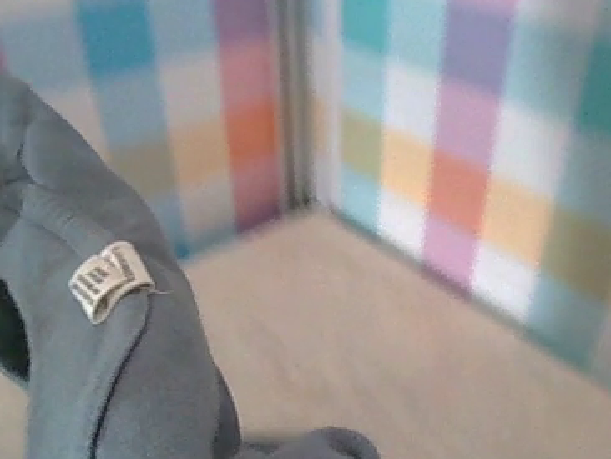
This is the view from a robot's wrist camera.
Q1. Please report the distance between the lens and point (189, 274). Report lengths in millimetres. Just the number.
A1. 873

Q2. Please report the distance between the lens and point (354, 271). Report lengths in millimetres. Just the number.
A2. 864

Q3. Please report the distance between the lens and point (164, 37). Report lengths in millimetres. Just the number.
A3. 814

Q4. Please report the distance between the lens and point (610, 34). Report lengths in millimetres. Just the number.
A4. 571

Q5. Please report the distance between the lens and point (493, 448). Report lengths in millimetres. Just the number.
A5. 615

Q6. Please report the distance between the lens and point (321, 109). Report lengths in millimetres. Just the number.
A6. 947

